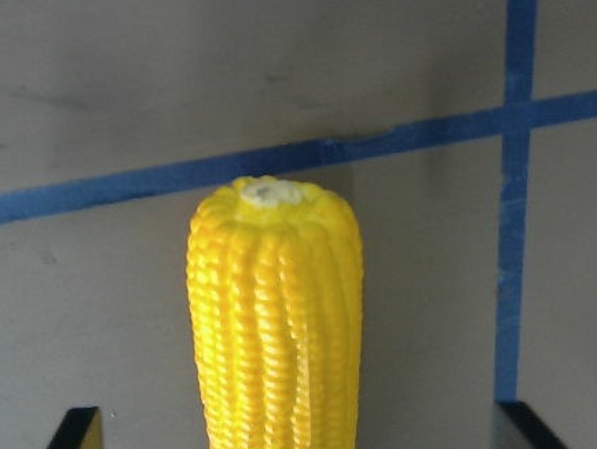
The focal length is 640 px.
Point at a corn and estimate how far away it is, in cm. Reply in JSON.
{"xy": [275, 256], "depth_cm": 16.9}
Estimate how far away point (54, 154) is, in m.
0.192
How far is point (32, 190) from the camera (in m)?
0.195
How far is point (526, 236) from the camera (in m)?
0.228
